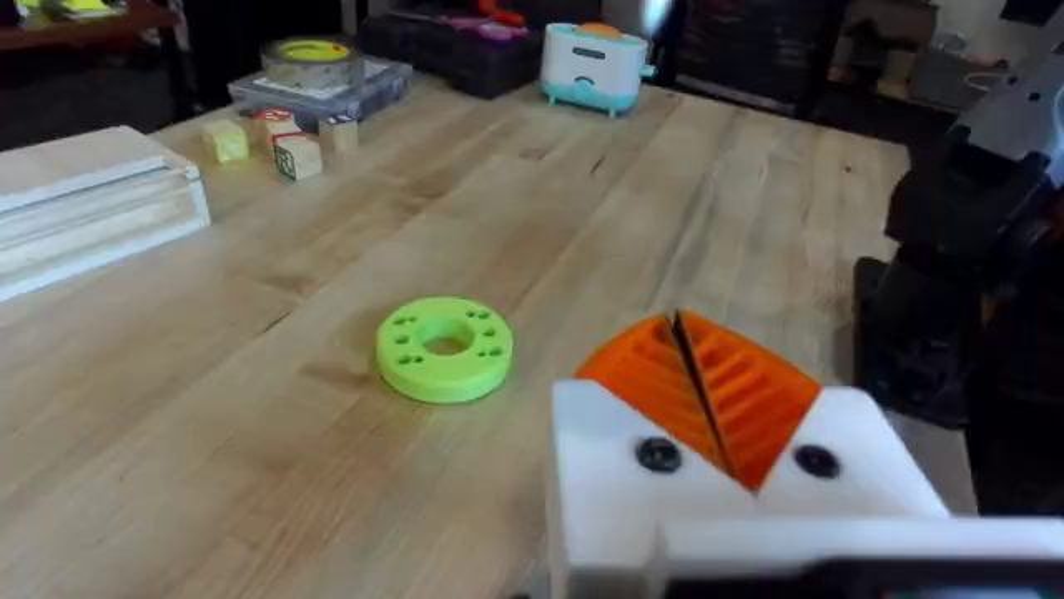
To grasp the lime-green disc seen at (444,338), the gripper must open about 8.5 centimetres.
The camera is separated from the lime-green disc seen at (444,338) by 41.2 centimetres.
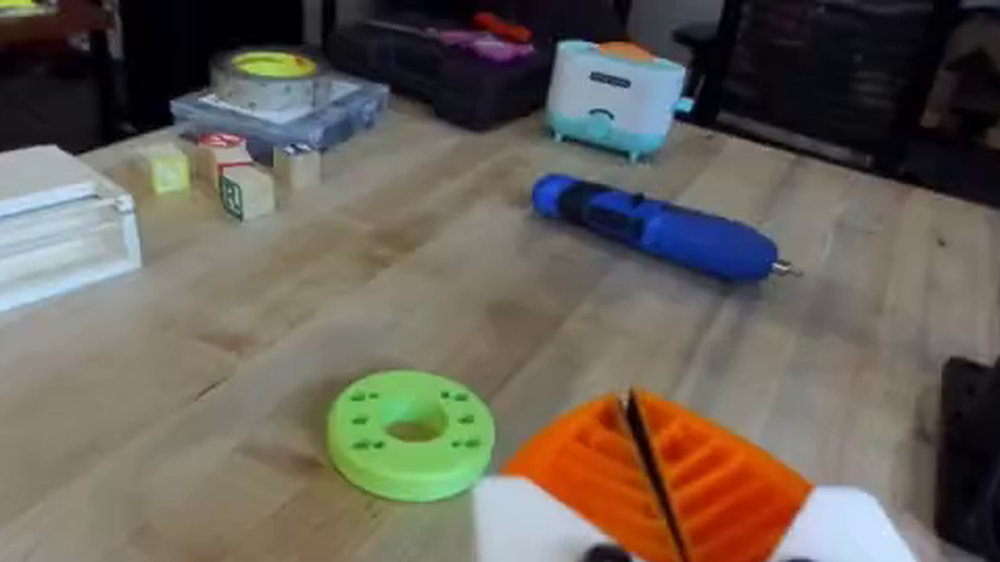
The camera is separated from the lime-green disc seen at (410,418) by 42.4 centimetres.
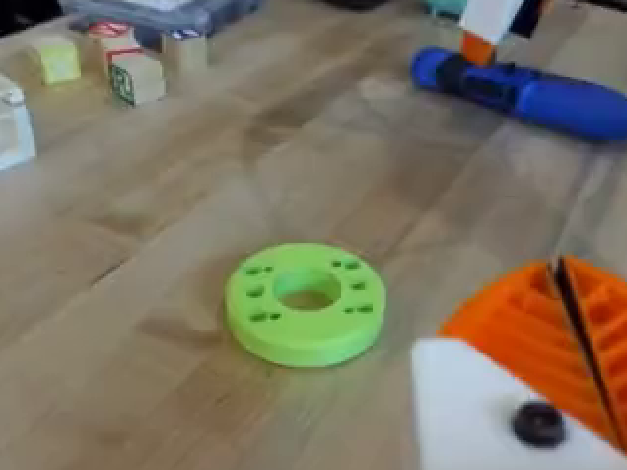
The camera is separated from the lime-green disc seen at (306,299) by 41.3 centimetres.
